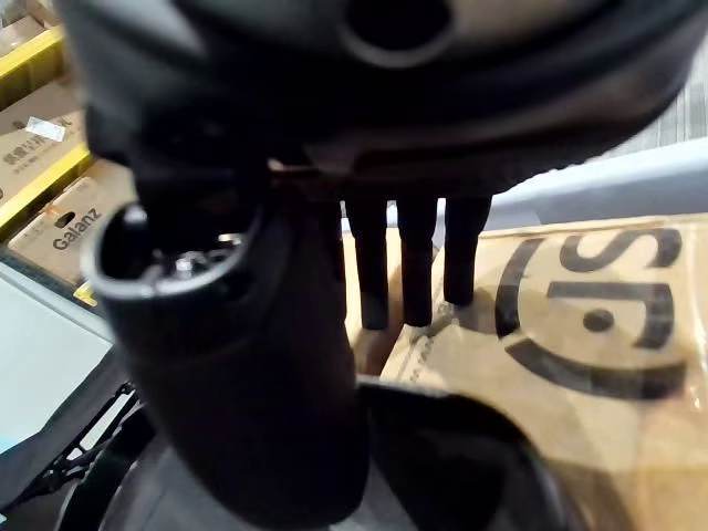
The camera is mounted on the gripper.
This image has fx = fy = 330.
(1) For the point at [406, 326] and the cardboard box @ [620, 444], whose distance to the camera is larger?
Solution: point at [406, 326]
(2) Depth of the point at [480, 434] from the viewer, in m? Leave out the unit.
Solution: 0.09
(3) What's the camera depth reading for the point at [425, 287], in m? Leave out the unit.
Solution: 0.14
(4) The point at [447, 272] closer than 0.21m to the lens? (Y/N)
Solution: Y
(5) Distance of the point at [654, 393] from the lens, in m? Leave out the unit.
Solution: 0.10
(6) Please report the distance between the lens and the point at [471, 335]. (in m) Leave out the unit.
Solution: 0.14
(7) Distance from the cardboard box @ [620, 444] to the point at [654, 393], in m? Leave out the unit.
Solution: 0.02
